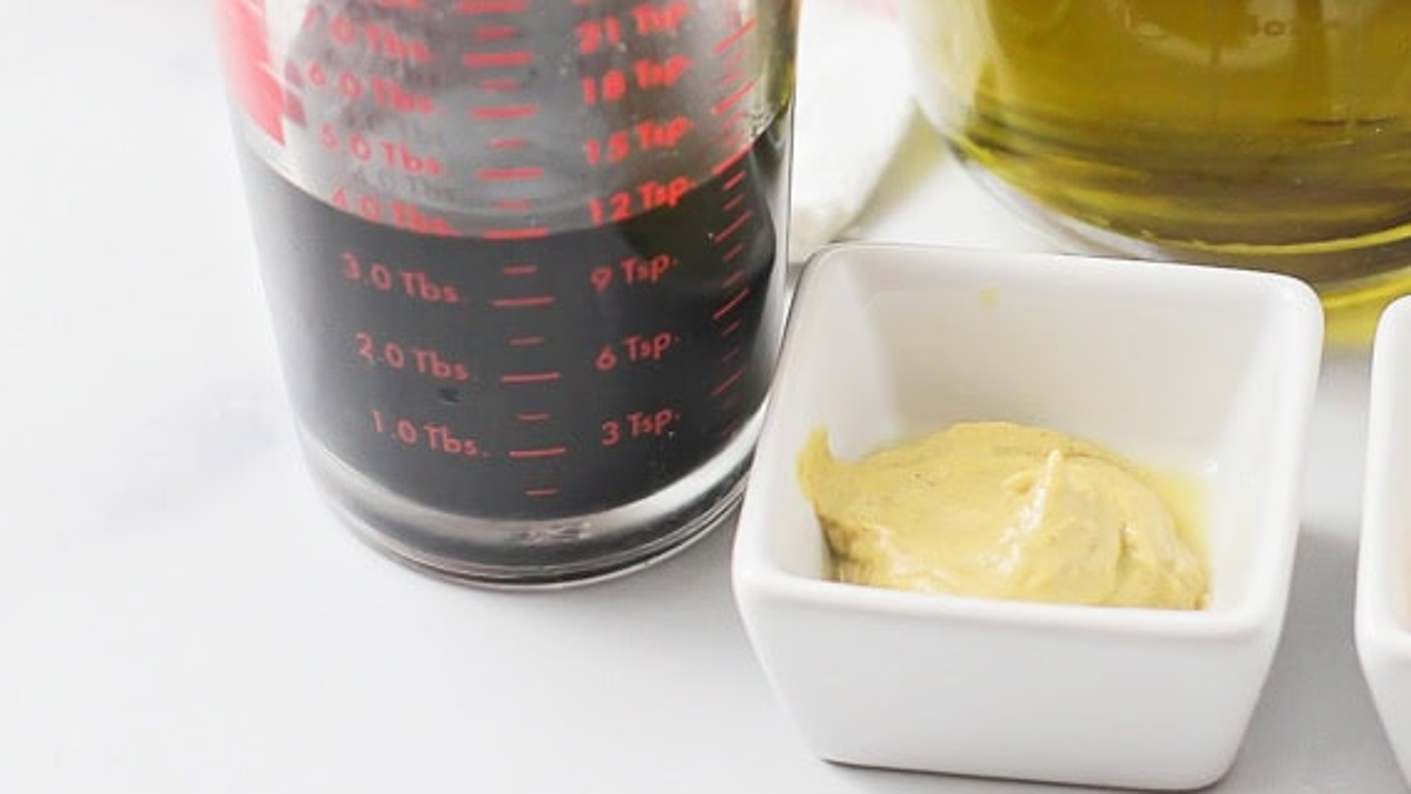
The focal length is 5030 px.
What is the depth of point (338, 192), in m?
0.449
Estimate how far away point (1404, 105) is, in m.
0.492
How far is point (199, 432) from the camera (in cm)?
49.5
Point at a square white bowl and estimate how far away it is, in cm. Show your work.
Location: (1072, 380)
Edge pixels: (822, 755), (1238, 274)
Size in the image = sqrt((1238 - 822)^2 + (755 - 274)^2) = 636 px
True size: about 5.9 cm
Depth = focal length * true size / size in the image = 5030 * 5.9 / 636 = 46.7 cm
